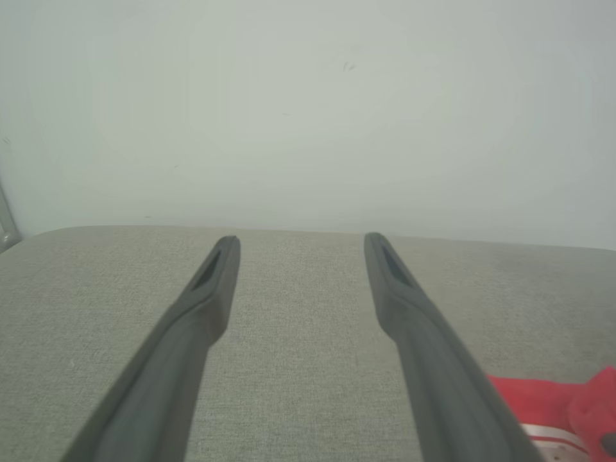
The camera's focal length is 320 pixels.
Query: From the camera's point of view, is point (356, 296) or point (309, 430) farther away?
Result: The farther one is point (356, 296).
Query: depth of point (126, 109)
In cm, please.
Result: 57.8 centimetres from the camera.
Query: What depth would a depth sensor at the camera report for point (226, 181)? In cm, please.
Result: Maybe 65.2 centimetres.
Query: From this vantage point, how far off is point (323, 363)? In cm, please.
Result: It's 28.8 centimetres away.
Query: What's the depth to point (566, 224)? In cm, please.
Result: The depth is 74.4 centimetres.
